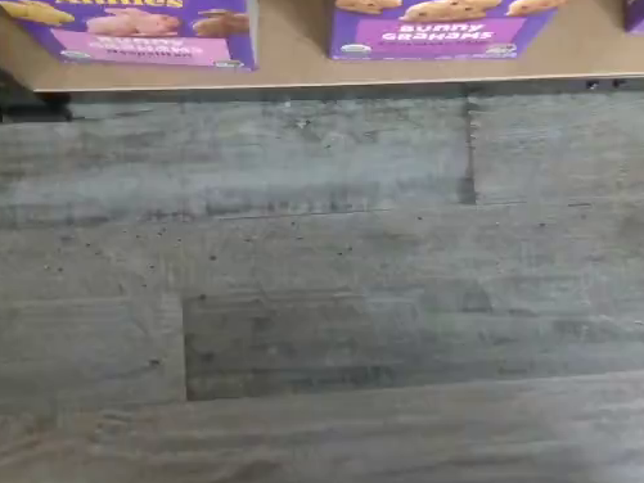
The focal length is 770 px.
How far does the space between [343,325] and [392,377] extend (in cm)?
5.6

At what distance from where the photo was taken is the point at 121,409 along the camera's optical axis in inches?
23.89

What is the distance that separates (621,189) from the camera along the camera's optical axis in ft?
2.072

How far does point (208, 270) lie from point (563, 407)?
30.2 centimetres

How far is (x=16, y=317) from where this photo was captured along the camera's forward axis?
611 mm

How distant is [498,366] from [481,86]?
228mm

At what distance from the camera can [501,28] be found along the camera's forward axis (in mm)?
502

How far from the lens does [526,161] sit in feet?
2.073

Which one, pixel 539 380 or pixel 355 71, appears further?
pixel 539 380

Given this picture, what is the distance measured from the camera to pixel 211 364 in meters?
0.611

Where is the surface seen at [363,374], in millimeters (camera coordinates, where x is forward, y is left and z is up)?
(611, -33, -105)

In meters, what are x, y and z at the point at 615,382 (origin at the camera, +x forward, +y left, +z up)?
(0.615, -0.233, -0.112)

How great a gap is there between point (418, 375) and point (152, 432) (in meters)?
0.213

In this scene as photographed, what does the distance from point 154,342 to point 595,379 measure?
0.351 m

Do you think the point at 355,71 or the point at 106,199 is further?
the point at 106,199

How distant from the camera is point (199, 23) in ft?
1.482

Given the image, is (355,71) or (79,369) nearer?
(355,71)

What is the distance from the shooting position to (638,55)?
572mm

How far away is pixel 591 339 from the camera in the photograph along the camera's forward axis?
2.028 ft

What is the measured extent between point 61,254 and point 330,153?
0.229 metres

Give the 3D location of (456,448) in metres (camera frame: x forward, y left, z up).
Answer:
(0.607, -0.106, -0.163)
